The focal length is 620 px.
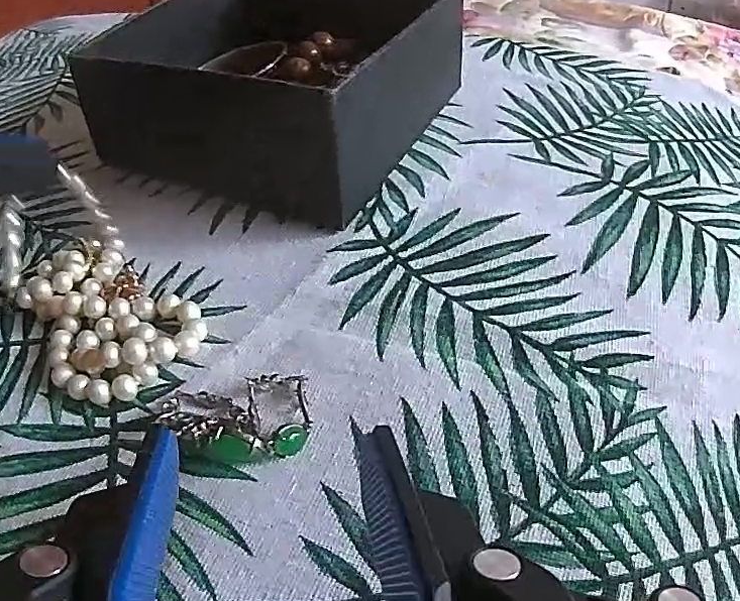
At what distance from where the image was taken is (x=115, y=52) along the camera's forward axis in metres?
0.24

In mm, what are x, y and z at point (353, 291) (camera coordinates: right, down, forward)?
(-5, -3, 199)

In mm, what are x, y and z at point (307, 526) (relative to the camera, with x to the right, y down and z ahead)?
(-14, 55, 144)

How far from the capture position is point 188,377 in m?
0.18

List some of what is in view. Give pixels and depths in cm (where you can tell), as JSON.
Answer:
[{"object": "open black square cardboard box", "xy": [273, 95], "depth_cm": 18.8}, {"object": "pearl necklace", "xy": [111, 333]}, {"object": "bed", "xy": [625, 338], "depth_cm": 18.2}, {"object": "leaf-print bedspread", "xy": [676, 317], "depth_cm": 18.8}]

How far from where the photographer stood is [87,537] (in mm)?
79

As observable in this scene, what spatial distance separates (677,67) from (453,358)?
1.06 metres

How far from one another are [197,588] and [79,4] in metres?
1.25

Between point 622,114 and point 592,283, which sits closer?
point 592,283

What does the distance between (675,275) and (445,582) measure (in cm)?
16.3

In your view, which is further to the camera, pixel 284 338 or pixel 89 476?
pixel 284 338

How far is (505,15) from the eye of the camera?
3.704 ft

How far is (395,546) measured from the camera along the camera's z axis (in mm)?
90

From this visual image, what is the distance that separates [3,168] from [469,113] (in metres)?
0.20

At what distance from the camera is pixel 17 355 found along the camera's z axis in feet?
0.60

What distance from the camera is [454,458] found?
0.516 feet

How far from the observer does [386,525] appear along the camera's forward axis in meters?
0.10

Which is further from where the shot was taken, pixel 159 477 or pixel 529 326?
pixel 529 326
